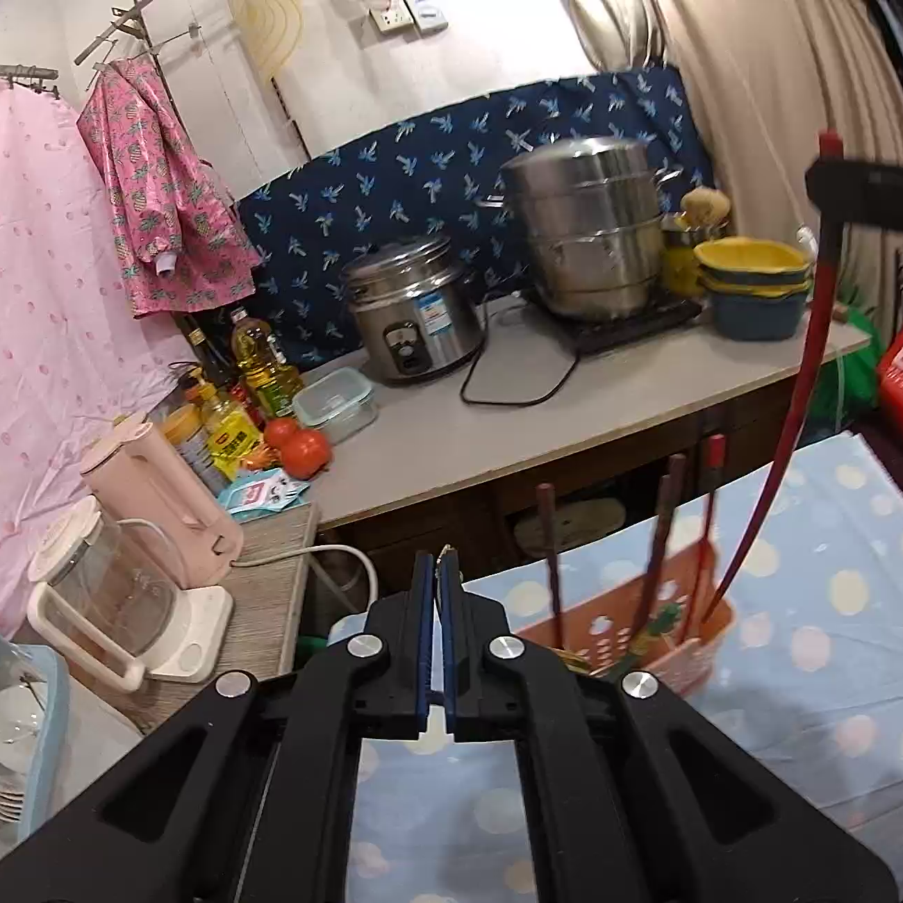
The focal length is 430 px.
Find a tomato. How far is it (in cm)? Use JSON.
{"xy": [306, 453], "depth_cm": 69.1}
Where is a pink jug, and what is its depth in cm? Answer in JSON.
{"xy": [137, 474], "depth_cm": 42.8}
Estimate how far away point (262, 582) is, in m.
0.504
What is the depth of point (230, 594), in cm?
50.1
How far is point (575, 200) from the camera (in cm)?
56.6
